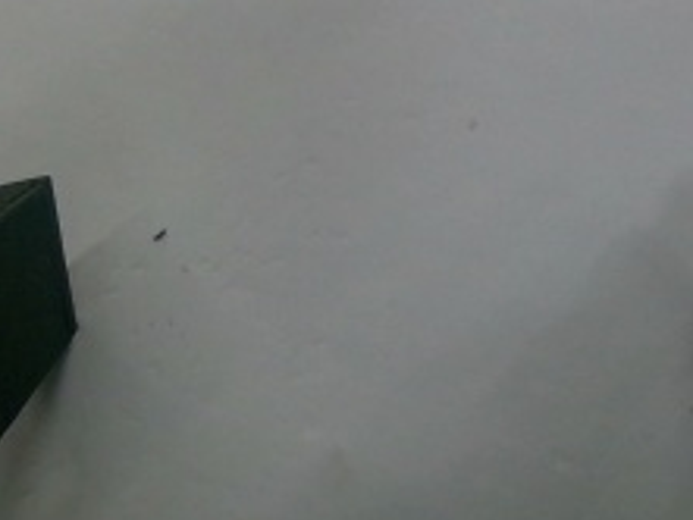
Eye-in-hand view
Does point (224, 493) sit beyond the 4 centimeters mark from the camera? yes
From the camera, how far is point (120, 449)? 9.1 centimeters
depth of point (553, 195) 10.4 centimeters
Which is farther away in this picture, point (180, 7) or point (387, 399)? point (180, 7)
